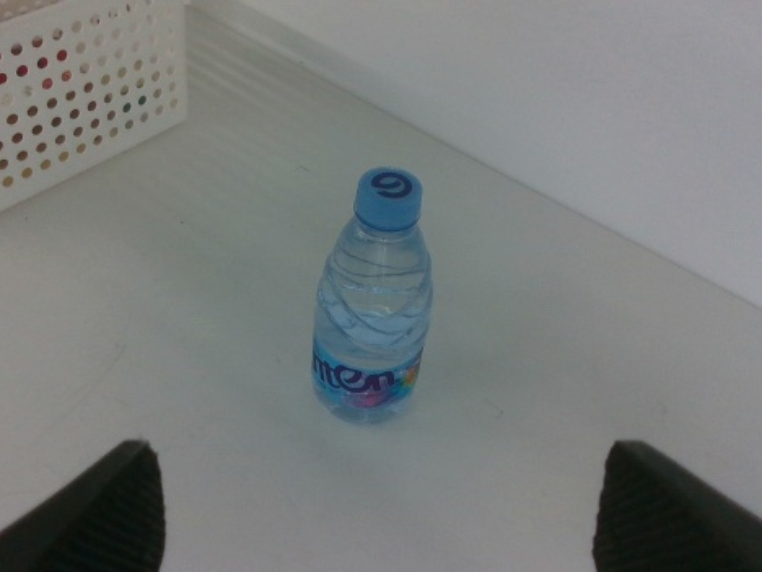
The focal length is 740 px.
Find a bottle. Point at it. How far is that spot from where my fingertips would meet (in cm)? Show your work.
Where the fingertips would meet: pixel (387, 488), depth ≈ 11.9 cm
Bottle: pixel (376, 294), depth ≈ 36.1 cm
Forward = object depth - fingertip depth = 36.1 - 11.9 = 24.2 cm
Right of the fingertips ≈ 0.8 cm
Down from the fingertips ≈ -3.0 cm
Total distance = √(forward² + right² + down²) = √(24.2² + 0.8² + (-3.0)²) = 24.4 cm
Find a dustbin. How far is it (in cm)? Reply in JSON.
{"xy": [5, 98], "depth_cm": 49.0}
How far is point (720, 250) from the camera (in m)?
0.533
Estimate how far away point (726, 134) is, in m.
0.488
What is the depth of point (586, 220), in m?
0.593
